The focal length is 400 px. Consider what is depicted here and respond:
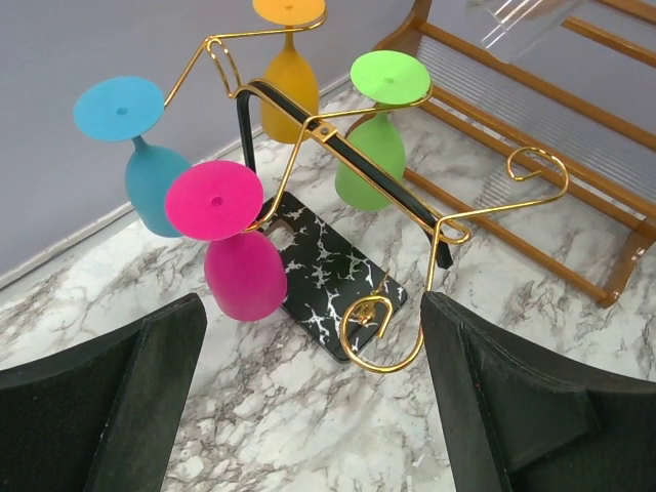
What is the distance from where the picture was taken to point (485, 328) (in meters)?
0.105

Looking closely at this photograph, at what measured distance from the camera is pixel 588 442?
56 millimetres

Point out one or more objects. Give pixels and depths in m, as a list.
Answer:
- rack [309,127]: 0.358 m

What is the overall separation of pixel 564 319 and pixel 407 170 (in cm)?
32.9

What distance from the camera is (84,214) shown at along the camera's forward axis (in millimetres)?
606

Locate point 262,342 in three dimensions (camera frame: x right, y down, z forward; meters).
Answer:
(-0.093, 0.123, 0.542)

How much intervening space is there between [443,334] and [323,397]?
42.3 cm

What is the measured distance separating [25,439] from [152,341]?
0.142ft

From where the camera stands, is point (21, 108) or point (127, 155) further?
point (127, 155)

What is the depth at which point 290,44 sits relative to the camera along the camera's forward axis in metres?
0.457

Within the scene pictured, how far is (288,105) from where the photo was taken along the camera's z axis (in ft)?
1.214

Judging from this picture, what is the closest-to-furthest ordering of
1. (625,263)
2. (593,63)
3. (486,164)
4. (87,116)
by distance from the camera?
(87,116)
(593,63)
(625,263)
(486,164)

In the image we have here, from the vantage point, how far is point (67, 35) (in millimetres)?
437

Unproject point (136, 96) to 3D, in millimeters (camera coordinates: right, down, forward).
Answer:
(-172, -136, 352)

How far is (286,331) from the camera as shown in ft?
1.811

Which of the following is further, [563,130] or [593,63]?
[563,130]

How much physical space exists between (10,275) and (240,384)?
1.225ft

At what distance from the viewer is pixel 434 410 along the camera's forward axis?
1.678ft
